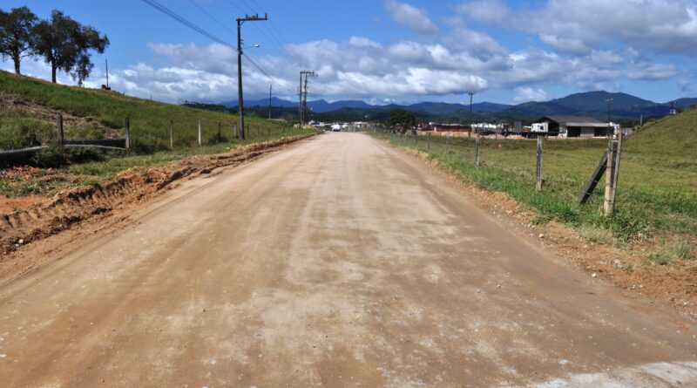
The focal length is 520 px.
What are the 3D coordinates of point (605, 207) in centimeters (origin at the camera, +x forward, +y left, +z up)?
(823, -409, -21)

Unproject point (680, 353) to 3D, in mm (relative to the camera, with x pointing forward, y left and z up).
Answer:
(4027, -2583, -1239)

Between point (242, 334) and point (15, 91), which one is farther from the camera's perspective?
point (15, 91)

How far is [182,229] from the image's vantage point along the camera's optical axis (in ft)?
24.5

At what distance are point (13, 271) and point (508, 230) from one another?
6.70m

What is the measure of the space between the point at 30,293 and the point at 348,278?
309cm

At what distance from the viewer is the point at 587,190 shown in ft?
29.3

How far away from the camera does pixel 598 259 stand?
258 inches

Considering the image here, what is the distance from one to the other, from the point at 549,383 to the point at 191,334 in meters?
2.67

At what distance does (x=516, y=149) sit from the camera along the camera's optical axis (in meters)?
51.2

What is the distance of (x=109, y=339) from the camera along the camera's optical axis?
3.98 metres

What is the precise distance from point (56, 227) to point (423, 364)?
19.9 ft

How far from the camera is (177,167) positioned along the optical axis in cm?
1448

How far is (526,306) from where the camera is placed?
492 centimetres

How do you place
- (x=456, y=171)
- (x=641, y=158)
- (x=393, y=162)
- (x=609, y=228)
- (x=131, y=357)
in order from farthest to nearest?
1. (x=641, y=158)
2. (x=393, y=162)
3. (x=456, y=171)
4. (x=609, y=228)
5. (x=131, y=357)

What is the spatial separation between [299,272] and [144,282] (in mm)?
1587

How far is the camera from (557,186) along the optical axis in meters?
12.4

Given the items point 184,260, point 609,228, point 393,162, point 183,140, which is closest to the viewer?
point 184,260

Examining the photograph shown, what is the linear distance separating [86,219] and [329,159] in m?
12.3

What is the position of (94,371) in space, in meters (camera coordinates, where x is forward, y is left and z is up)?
(3.52, 1.72, -1.21)

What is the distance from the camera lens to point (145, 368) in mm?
3566

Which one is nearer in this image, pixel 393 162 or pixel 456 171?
pixel 456 171

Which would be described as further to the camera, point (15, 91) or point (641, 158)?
point (641, 158)
